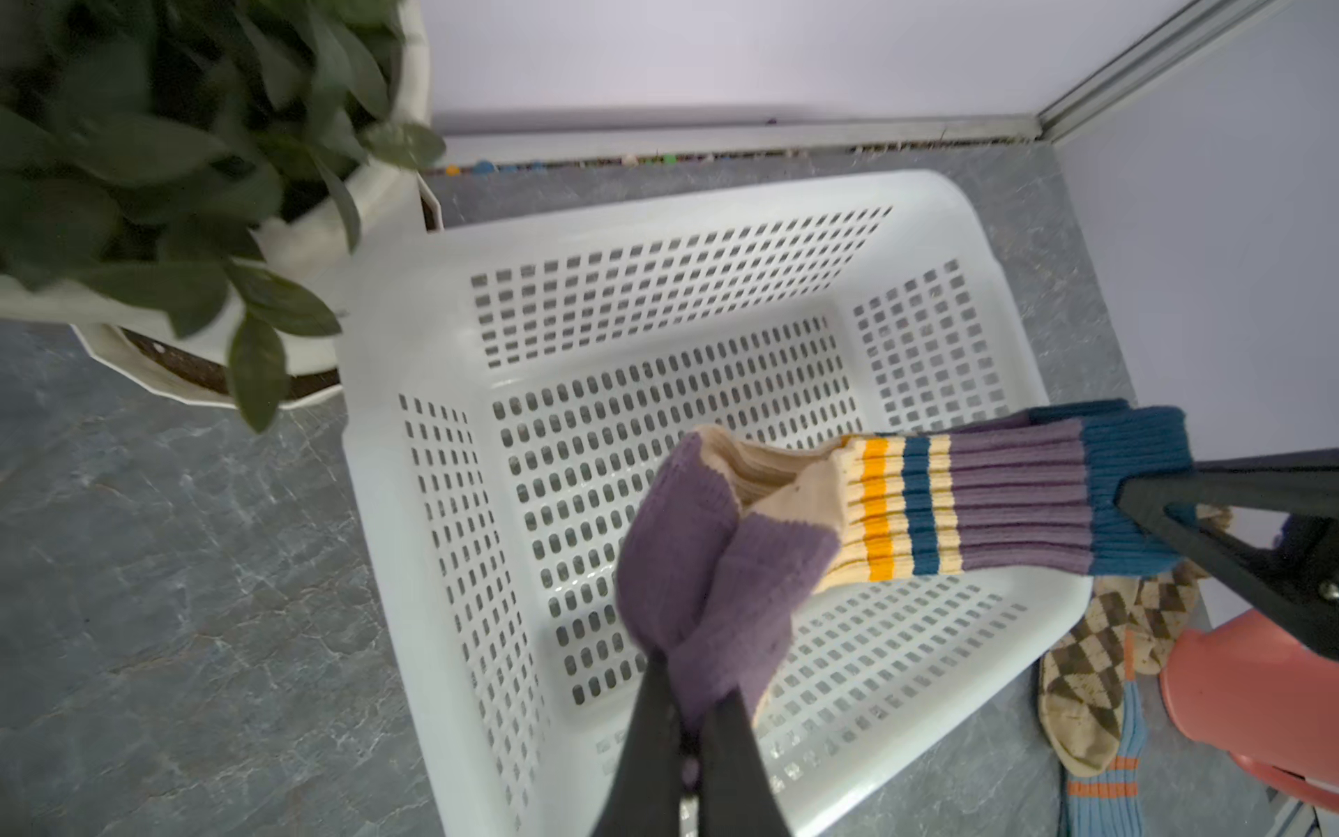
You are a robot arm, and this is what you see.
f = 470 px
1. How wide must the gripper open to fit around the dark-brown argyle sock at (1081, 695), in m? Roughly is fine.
0.07m.
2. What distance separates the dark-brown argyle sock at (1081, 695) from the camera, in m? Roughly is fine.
0.38m.
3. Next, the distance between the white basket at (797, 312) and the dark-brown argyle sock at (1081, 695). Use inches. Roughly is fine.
15in.
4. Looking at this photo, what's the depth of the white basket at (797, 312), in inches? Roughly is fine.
14in.
